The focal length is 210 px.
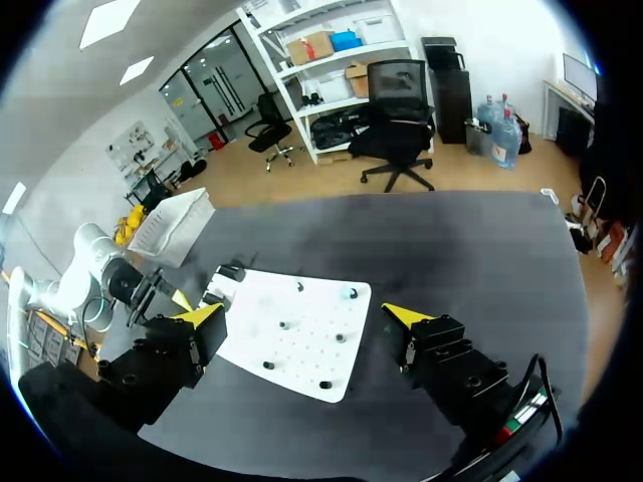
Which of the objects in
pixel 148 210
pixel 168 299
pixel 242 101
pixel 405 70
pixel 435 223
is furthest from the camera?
pixel 242 101

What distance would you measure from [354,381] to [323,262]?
0.18 m

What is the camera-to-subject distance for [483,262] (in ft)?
0.71

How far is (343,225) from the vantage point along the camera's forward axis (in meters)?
0.36

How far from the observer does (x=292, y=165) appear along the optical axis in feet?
7.38

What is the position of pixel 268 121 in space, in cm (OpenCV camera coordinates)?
(-46.0, -127.5, 213.3)

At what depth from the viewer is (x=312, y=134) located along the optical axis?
1886 millimetres

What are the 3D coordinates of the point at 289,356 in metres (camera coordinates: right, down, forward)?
(-0.025, 0.157, 0.238)

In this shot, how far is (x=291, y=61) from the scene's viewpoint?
1.34 m

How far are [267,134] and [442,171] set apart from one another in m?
1.81

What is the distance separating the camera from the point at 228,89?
125.09 inches

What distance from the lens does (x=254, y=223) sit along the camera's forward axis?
1.540 feet

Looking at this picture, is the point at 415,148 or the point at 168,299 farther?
the point at 415,148

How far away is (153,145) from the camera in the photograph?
3.30 meters

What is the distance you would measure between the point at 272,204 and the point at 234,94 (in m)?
4.02

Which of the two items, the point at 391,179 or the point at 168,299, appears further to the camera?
the point at 391,179

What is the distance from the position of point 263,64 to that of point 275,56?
62.4 cm

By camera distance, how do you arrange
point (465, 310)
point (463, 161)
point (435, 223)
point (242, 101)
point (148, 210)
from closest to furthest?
point (465, 310)
point (435, 223)
point (463, 161)
point (148, 210)
point (242, 101)

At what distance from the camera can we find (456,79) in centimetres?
105.1

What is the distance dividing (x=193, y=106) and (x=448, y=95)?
456.5 centimetres

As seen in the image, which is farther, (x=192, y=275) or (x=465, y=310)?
(x=192, y=275)

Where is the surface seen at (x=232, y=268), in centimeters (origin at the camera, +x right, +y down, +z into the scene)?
(-13.7, 6.2, 36.0)

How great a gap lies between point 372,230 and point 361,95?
1522 mm
